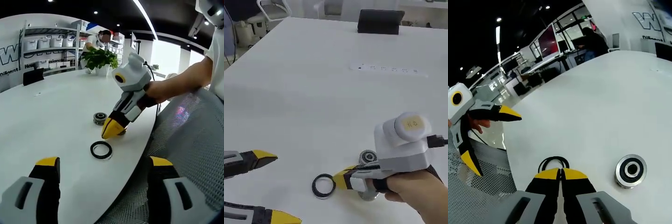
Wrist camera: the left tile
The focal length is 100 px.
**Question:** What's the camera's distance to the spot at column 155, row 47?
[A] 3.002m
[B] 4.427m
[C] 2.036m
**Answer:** [B]

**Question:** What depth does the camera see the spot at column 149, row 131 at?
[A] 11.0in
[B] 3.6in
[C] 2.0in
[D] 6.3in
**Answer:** [A]

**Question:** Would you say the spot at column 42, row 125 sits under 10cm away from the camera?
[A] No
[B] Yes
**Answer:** [A]

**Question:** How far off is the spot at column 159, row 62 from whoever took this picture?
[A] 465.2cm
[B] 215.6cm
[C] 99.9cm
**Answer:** [A]

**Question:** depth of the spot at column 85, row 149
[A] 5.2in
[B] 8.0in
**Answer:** [B]

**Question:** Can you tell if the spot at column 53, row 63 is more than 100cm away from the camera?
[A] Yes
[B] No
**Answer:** [A]

